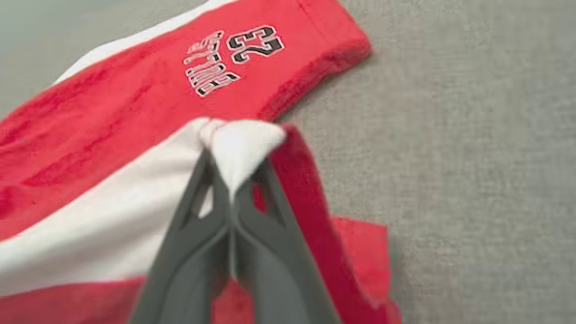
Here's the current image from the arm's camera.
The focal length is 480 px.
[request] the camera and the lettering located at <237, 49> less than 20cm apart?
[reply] no
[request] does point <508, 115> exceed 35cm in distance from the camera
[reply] no
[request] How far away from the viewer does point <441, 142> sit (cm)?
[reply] 21.6cm
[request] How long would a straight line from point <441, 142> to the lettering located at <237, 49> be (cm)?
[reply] 13.9cm
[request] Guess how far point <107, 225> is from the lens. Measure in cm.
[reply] 11.7cm
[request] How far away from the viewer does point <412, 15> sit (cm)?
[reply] 26.7cm
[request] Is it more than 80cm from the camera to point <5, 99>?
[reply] no
